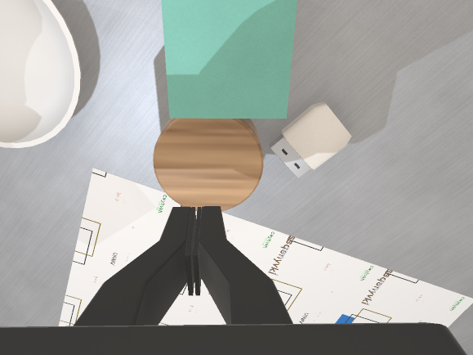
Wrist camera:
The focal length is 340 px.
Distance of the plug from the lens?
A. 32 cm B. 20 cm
B.
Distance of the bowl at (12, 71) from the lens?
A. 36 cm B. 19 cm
B.
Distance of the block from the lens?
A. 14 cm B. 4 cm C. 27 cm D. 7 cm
A.
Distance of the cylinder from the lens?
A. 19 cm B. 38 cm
A.
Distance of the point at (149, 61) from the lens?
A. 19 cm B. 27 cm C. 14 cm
A.
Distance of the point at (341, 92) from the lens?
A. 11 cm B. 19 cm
B.
